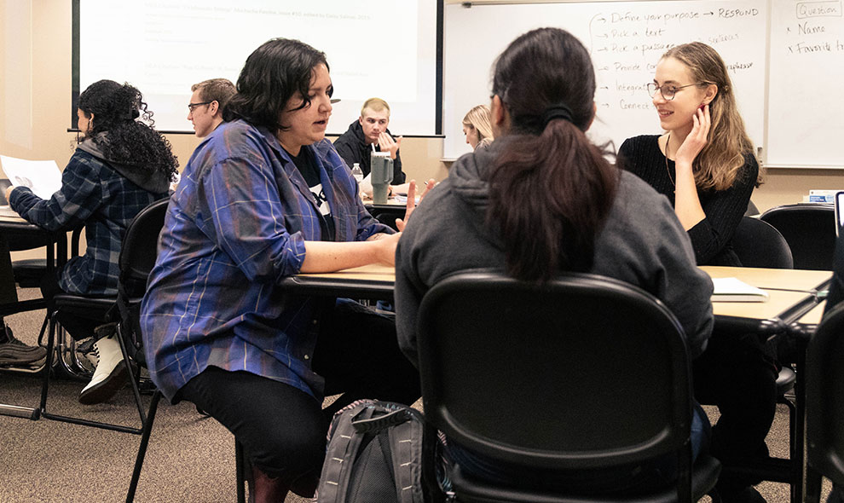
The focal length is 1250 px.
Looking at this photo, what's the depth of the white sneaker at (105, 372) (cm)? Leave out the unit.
448.2
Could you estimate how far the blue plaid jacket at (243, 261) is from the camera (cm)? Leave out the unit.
294.7
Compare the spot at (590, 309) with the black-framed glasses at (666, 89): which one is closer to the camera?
spot at (590, 309)
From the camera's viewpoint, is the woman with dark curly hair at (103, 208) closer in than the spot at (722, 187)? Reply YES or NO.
NO
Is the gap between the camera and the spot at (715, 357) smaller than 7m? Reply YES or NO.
YES
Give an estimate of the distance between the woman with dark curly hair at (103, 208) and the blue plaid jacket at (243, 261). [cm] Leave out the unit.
166.8
